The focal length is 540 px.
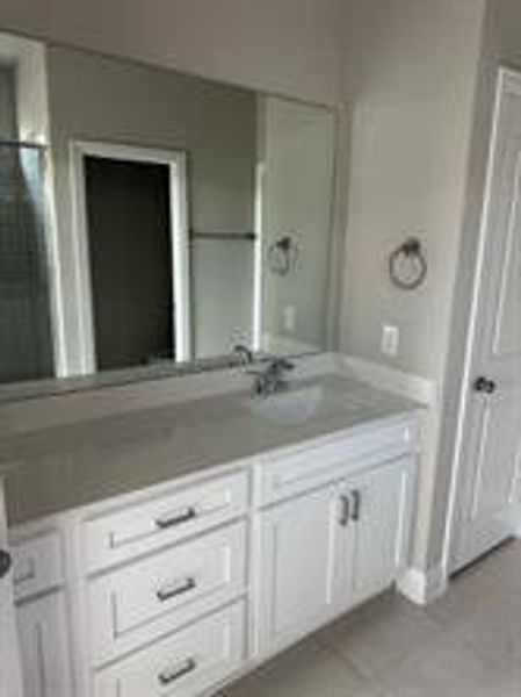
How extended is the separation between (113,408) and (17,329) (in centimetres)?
41

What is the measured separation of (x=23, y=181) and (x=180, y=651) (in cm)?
144

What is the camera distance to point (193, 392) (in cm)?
205

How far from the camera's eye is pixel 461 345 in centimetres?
206

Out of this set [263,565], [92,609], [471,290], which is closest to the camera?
[92,609]

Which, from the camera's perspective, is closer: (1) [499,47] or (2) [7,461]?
(2) [7,461]

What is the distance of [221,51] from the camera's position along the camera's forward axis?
1.89 meters

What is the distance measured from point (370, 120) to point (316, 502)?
1.52 meters

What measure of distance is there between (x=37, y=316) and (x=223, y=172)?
88 cm

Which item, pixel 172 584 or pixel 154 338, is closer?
pixel 172 584

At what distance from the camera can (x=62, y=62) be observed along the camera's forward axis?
1.61 meters

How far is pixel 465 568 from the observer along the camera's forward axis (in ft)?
8.07

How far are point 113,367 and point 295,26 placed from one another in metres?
1.47

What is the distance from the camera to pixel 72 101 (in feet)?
5.42

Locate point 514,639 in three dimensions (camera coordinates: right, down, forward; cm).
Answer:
(98, 112, 206)

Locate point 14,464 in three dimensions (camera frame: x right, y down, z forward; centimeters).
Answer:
(-67, 31, 146)

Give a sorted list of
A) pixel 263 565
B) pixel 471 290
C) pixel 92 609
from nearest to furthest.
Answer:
pixel 92 609 → pixel 263 565 → pixel 471 290

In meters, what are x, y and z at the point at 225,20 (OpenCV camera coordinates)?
(-0.12, -1.14, 1.87)

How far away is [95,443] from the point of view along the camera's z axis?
1.63m

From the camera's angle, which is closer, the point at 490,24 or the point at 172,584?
the point at 172,584

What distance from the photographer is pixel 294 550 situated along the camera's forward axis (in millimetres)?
1755

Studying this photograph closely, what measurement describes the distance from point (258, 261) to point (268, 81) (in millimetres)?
686

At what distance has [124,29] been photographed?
1668 millimetres
